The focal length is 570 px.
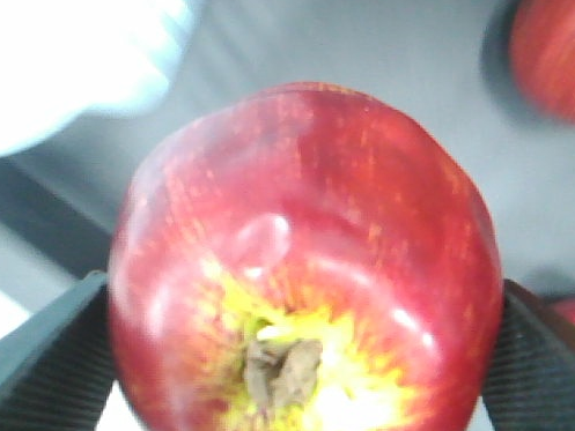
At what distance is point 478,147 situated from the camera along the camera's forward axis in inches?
11.51

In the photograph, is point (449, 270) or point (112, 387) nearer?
point (449, 270)

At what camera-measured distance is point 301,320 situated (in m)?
0.09

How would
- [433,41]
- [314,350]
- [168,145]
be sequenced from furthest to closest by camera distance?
1. [433,41]
2. [168,145]
3. [314,350]

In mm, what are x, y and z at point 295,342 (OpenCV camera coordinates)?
(1, 19, 88)

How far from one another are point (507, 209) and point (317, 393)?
232 millimetres

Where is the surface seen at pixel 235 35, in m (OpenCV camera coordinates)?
(-0.027, -0.093, 0.292)

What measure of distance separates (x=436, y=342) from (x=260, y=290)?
28mm

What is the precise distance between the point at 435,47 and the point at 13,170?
0.22m

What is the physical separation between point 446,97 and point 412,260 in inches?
8.69

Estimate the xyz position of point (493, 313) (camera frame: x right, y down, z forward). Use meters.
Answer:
(0.036, 0.017, 0.101)

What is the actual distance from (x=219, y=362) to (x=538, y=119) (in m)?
0.25

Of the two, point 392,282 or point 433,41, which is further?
point 433,41

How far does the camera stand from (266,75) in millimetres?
293

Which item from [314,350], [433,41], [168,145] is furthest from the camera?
[433,41]

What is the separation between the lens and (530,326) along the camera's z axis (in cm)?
9.8

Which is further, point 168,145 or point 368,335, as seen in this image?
point 168,145

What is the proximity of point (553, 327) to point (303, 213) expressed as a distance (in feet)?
0.15

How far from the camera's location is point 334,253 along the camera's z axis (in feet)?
0.28

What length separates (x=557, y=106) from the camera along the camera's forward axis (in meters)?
0.24

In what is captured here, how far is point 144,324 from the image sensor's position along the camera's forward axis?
9.2 centimetres

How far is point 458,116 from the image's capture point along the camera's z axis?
29.1 cm

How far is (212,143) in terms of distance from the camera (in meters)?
0.10
